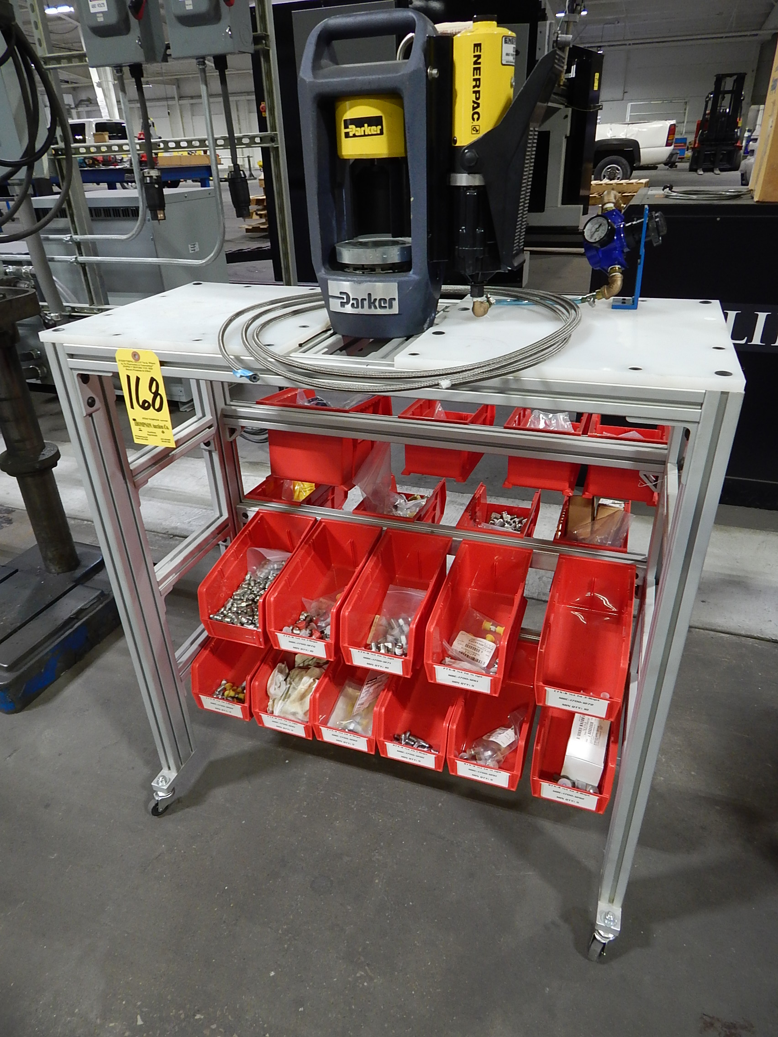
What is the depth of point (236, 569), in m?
1.389
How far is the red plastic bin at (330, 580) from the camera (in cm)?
140.1
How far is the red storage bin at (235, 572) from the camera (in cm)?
145.1
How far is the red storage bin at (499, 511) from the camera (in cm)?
157.2
